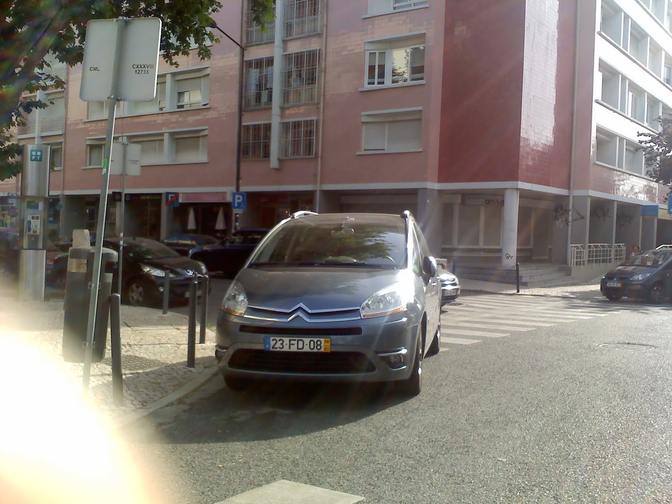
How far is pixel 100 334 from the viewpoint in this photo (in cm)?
604

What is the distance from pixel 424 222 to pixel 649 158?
11.1m

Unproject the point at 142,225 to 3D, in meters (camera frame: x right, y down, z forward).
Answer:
(-10.27, -1.41, 36.38)

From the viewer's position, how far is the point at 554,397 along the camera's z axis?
6234mm

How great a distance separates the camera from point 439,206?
88.6ft

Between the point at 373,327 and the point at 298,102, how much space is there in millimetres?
24525

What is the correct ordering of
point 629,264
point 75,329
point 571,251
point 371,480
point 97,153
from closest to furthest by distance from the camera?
1. point 371,480
2. point 75,329
3. point 629,264
4. point 571,251
5. point 97,153

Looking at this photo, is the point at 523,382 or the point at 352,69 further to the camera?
the point at 352,69

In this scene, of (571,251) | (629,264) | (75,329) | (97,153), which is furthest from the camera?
(97,153)

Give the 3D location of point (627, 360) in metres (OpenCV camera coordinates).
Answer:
(3.49, 1.30, 8.23)

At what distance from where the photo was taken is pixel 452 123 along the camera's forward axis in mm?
26516

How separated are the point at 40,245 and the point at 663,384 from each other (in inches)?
394

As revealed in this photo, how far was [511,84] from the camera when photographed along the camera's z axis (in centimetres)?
2566

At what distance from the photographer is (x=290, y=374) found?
18.5ft

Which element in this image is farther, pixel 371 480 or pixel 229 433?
pixel 229 433

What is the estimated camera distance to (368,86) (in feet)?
89.1

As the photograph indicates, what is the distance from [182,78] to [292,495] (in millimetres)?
31804

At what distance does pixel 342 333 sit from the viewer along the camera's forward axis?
18.4 ft

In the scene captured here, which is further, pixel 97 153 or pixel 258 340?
pixel 97 153

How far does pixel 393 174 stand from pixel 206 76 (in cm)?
1135

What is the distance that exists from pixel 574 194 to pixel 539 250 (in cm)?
368

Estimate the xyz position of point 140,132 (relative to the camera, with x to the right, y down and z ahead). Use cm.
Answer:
(-974, -593, 3419)

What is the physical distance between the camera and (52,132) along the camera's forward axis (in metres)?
38.0
